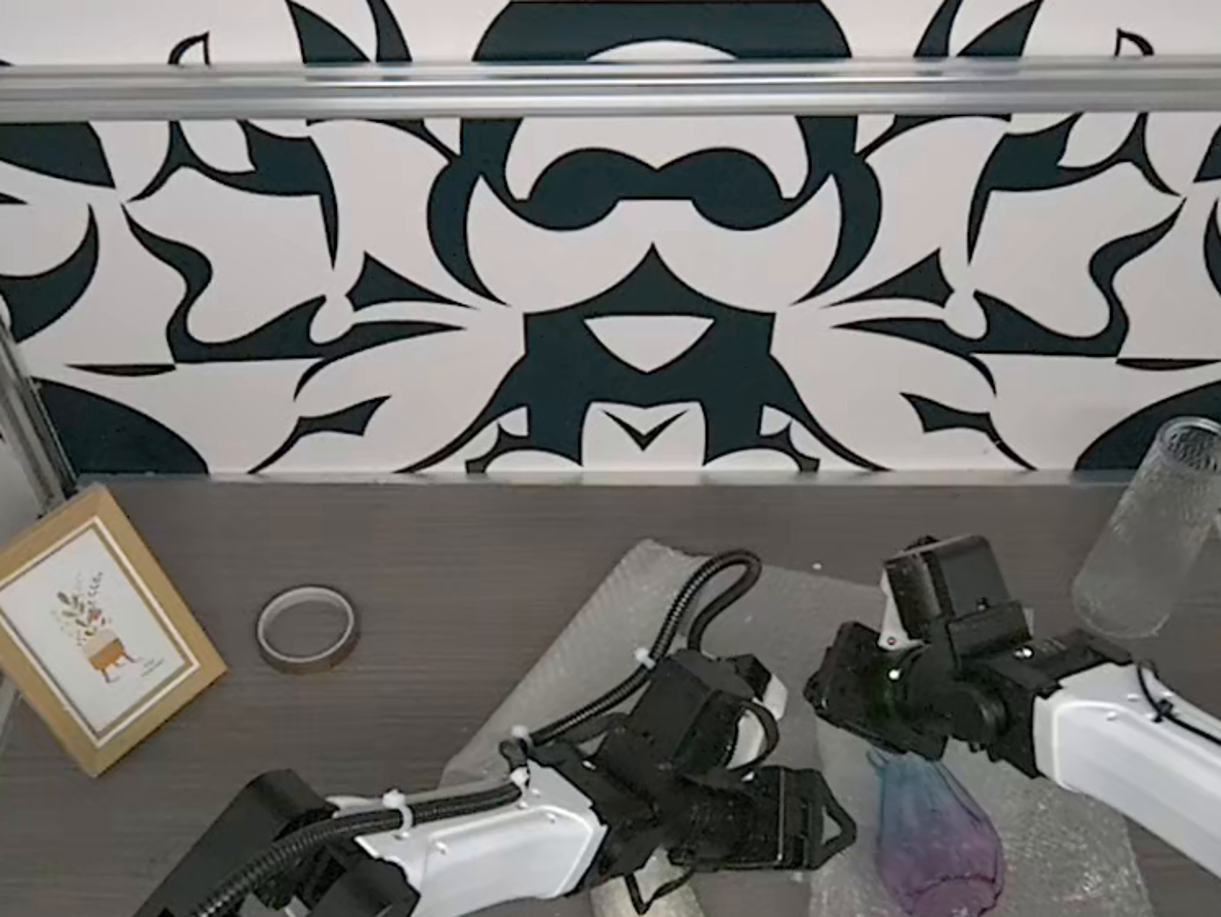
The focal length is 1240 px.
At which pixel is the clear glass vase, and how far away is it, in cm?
(1135, 567), 109.0 cm
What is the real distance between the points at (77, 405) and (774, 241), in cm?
67.3
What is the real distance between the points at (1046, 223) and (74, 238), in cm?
82.7
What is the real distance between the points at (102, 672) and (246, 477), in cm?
32.5
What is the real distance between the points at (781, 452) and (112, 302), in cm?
64.8
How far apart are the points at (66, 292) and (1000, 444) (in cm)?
89.8
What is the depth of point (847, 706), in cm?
83.3
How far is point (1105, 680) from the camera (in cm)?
64.7
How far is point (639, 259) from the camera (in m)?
1.083
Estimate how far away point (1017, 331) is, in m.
1.144
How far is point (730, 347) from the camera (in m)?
1.150
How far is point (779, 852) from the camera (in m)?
0.796
